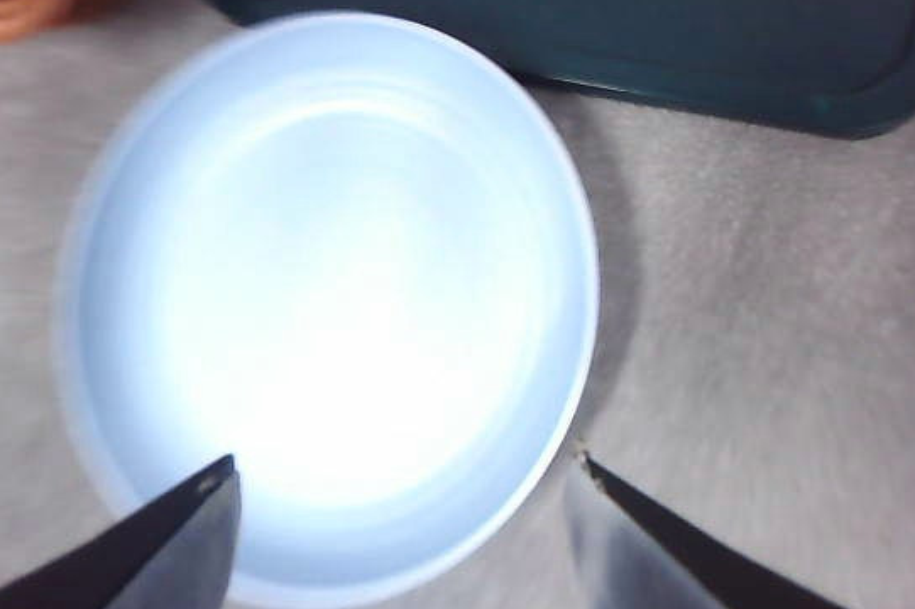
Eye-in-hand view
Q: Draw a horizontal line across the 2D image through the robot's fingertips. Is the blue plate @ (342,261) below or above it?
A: Above.
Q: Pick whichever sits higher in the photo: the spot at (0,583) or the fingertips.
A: The fingertips.
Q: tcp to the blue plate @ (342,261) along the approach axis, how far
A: Roughly 15.6 centimeters.
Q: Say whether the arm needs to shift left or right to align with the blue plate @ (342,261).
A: Left.
